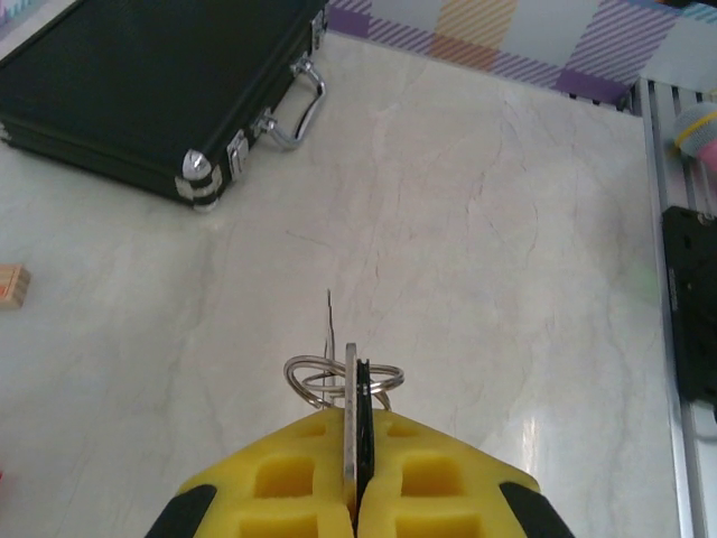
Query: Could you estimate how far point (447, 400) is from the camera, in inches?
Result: Roughly 12.7 inches from the viewpoint.
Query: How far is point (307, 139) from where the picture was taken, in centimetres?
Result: Around 44.1 centimetres.
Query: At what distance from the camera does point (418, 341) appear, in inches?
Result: 13.6 inches from the camera.
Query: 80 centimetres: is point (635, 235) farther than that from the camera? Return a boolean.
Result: false
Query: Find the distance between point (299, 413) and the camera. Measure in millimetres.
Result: That's 309 millimetres.
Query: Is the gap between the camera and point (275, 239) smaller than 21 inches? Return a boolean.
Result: true
